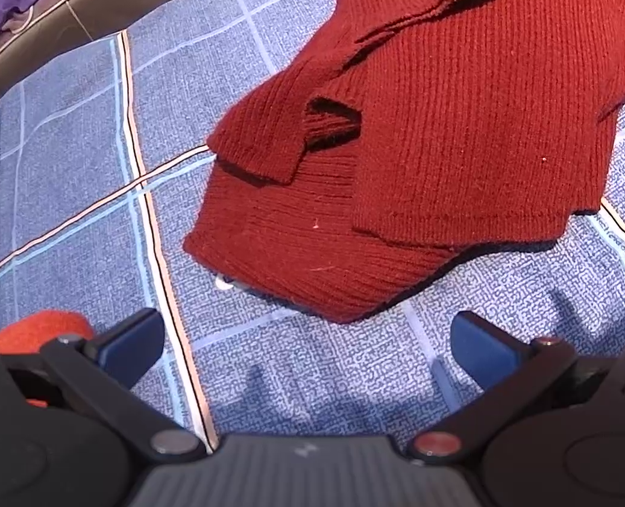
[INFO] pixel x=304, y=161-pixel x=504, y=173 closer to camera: Pixel x=504, y=173
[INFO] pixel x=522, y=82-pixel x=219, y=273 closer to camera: Pixel x=522, y=82
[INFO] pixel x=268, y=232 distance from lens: 28.5 cm
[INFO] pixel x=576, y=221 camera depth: 25.1 cm
